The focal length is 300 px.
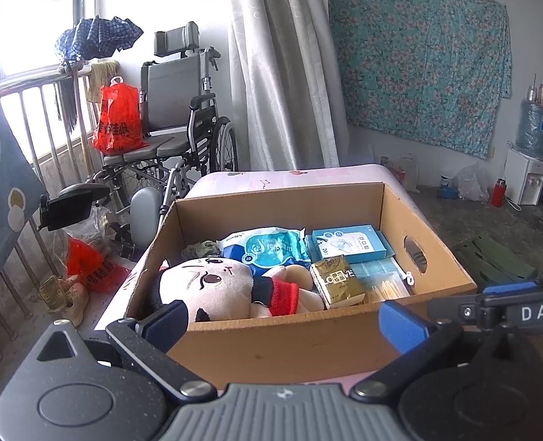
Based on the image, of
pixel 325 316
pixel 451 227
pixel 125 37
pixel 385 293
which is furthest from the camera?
pixel 451 227

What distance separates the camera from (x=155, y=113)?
1.528m

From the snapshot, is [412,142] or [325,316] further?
[412,142]

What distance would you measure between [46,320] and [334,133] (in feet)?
5.013

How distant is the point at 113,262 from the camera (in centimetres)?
125.5

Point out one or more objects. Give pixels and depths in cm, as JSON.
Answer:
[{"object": "gold pack", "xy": [336, 282], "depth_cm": 41.4}, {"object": "blue pouch", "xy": [269, 247], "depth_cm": 49.4}, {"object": "bandage box", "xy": [350, 242], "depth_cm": 50.4}]

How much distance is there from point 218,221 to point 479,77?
186.5cm

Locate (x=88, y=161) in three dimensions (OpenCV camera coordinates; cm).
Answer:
(-115.0, -38.1, 155.6)

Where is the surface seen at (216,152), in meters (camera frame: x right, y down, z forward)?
(-0.273, -0.340, 1.416)

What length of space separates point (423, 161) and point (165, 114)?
5.270 feet

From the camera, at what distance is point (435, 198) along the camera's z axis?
171.3 cm

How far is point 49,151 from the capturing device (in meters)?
1.262

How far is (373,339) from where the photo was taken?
28.8 cm

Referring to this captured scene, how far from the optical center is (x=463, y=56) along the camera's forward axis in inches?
50.95

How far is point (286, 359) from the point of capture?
0.938 ft

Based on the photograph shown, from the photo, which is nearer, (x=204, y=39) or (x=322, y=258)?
(x=322, y=258)

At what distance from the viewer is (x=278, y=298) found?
1.184ft

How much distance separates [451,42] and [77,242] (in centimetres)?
229.6
